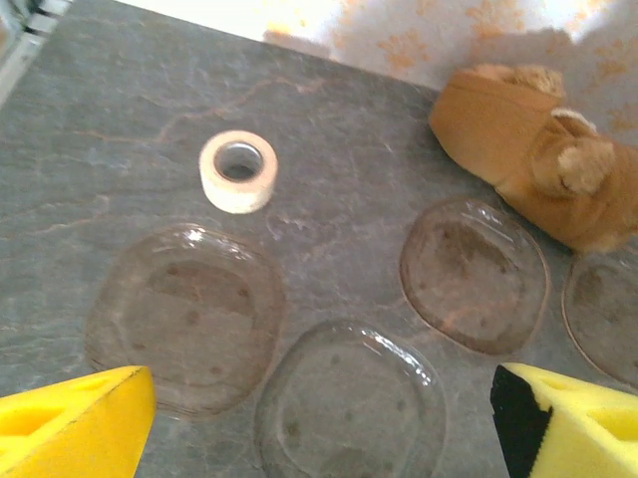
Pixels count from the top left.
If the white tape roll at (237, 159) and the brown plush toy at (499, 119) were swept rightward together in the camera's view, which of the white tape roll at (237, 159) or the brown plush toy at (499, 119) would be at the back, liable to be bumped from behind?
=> the white tape roll
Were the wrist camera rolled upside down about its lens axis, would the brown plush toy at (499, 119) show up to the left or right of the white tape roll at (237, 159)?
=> left
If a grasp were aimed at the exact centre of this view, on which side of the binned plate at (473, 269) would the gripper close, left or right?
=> left
